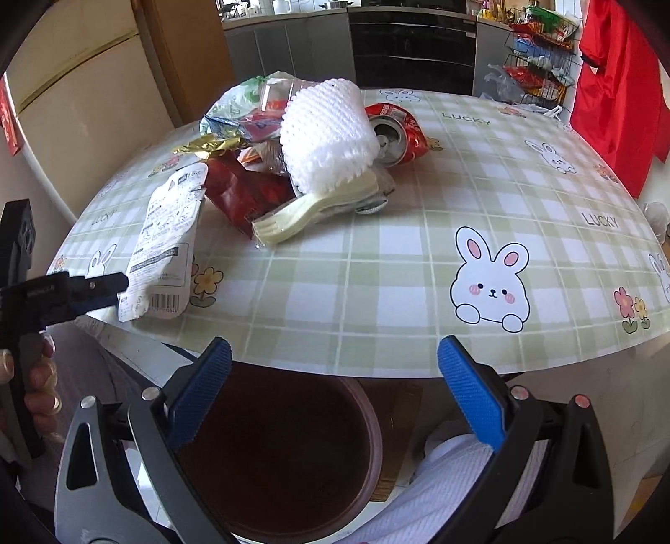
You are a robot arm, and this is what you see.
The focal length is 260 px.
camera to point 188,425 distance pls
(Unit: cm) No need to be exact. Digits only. 7
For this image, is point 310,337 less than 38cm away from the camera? Yes
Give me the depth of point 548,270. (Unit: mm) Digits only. 173
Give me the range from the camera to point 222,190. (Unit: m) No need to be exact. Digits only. 0.23
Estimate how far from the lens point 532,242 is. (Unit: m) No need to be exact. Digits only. 0.19
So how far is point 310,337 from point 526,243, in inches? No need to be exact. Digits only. 8
